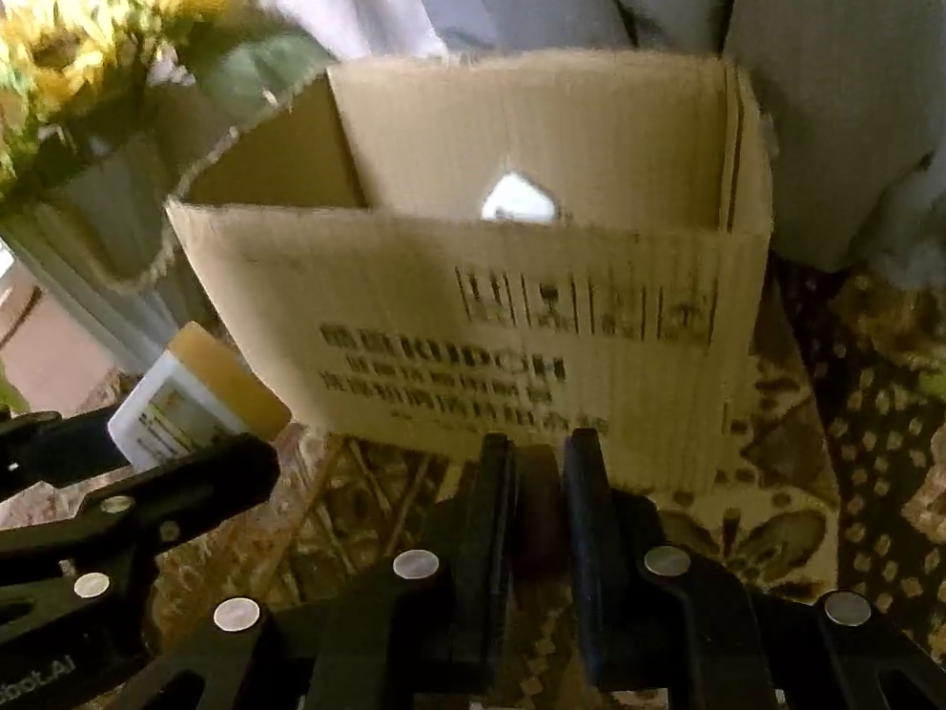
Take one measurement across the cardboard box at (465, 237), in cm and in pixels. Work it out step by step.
Actual size ~ 19.6 cm
Edges: (427, 449), (499, 56)
Size in pixels = sqrt((499 - 427)**2 + (449 - 56)**2) = 400 px
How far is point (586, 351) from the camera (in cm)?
19.3
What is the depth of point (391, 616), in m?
0.06
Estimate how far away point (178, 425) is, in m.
0.12
